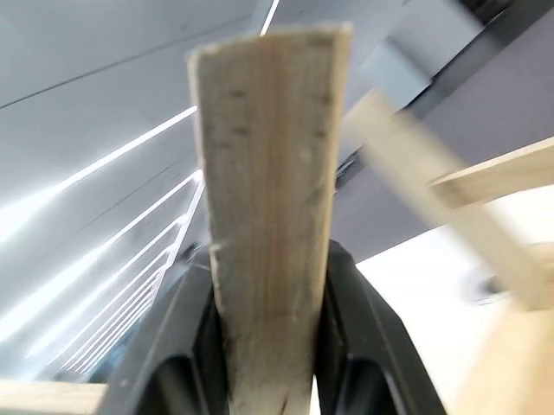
> what depth is the surface at x=496, y=239 at
Measure in cm.
20.6 cm.
> Looking at this photo, what's the depth of the surface at x=311, y=187? Measure in cm.
5.6 cm.
> Tell me the distance from the camera to the surface at x=261, y=71. Measure in cm.
4.8 cm.
> Checking: how far is the surface at x=261, y=71 from the surface at x=450, y=169? Measure in cm.
21.3 cm.
> Are the camera and the surface at x=496, y=169 more than 9.5 cm apart? Reply YES or NO.
YES.
> How far into the scene is the surface at x=195, y=271, counting from the camera? Measure in cm.
6.5 cm.
> From the surface at x=311, y=187, how far is the surface at x=496, y=169? Measure in cm.
17.8 cm.
